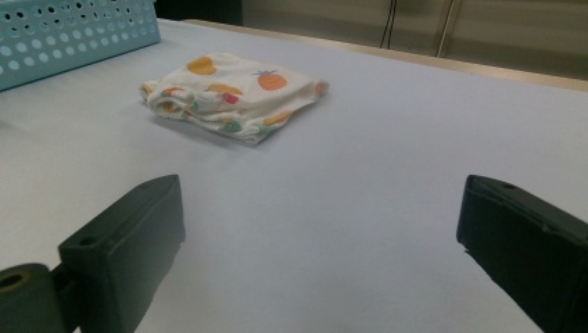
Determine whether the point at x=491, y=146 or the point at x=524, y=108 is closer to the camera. The point at x=491, y=146 is closer to the camera.
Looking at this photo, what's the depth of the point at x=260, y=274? 6.1 in, roughly.
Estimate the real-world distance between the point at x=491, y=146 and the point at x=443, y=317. About 6.3 in.
